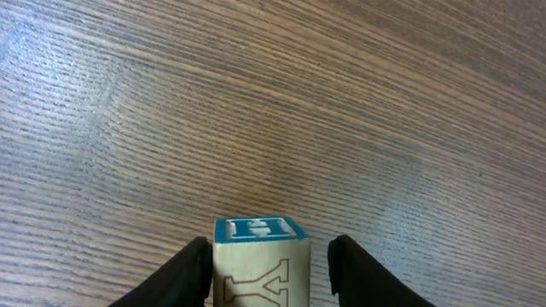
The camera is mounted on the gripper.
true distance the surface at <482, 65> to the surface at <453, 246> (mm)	90
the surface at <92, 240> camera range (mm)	101
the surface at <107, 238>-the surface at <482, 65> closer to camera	surface at <107, 238>
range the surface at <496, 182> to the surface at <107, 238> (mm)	178
